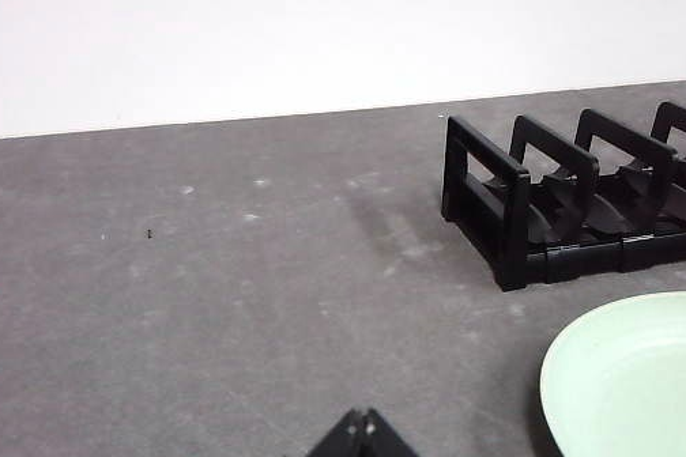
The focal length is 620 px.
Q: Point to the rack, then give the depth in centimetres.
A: 610,182, 48.4 centimetres
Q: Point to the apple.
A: I don't see any apple in this image.
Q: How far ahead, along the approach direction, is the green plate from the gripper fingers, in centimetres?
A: Roughly 13.1 centimetres
